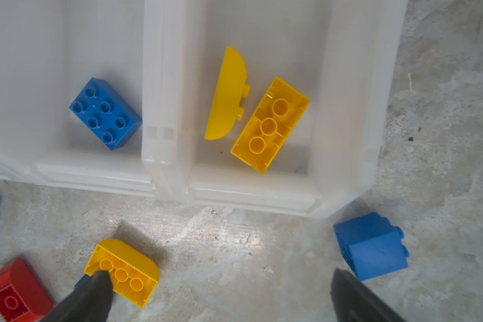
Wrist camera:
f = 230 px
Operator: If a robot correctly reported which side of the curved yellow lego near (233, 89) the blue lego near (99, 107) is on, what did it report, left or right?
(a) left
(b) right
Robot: a
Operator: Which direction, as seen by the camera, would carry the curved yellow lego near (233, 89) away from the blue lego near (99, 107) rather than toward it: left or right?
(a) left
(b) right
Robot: b
